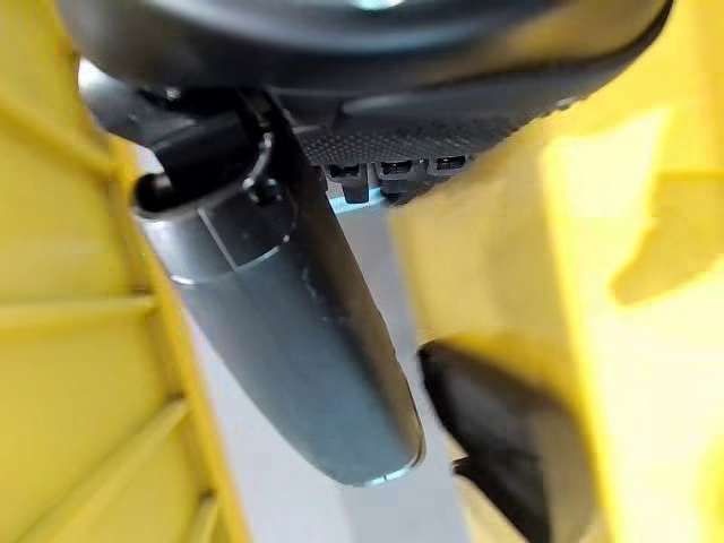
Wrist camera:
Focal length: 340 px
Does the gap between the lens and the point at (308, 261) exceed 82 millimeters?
no
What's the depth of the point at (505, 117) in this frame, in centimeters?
It's about 6.1 centimeters away.
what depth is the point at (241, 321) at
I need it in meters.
Around 0.063 meters.
